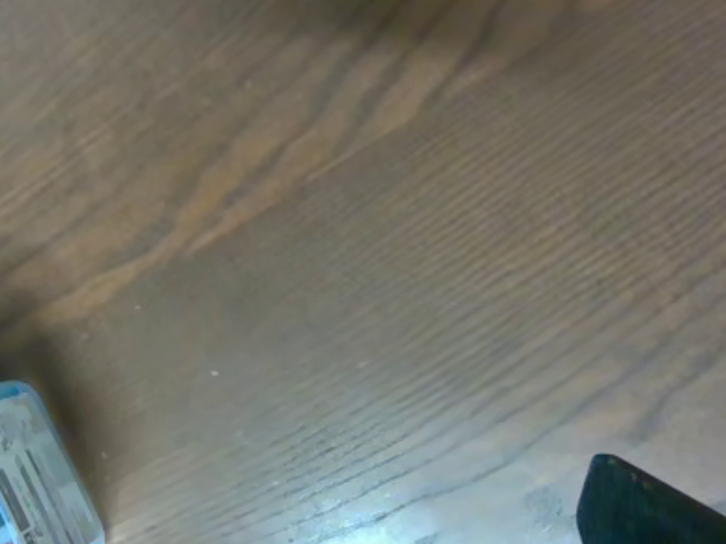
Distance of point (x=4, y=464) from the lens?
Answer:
about 26.9 centimeters
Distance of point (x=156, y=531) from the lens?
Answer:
about 31.6 centimeters
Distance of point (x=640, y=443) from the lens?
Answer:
about 28.7 centimeters
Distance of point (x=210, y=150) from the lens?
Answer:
about 31.1 centimeters
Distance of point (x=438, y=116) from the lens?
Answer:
about 29.7 centimeters
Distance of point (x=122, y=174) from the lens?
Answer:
about 31.7 centimeters
